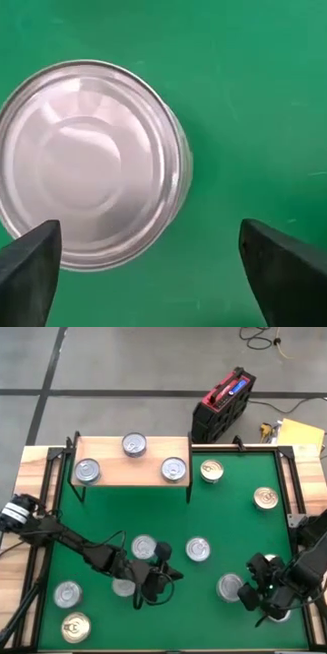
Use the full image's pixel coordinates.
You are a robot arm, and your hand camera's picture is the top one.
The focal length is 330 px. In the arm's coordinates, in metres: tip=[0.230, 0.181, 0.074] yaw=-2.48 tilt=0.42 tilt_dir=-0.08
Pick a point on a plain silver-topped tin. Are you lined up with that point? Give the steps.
Plain silver-topped tin: pixel (86, 162)
Where the gripper would land: (168, 226)
Error right in the picture ≈ -0.031 m
Error up in the picture ≈ 0.023 m
Picture right, in the arm's axes = (cos(yaw), sin(yaw)) = (cos(-2.48), sin(-2.48)) = (-0.789, -0.614)
Picture up, in the arm's axes = (-sin(yaw), cos(yaw)) = (0.614, -0.789)
Move = error right × picture right + error up × picture up = -0.031 × (-0.789, -0.614) + 0.023 × (0.614, -0.789) = (0.039, 0.001) m
New position = tip + move = (0.230, 0.181) + (0.039, 0.001) = (0.269, 0.182) m
Distance to move = √(0.039² + 0.001²) = 0.039 m
Lined up (within 0.02 m)? 0.039 ≥ 0.02, so no
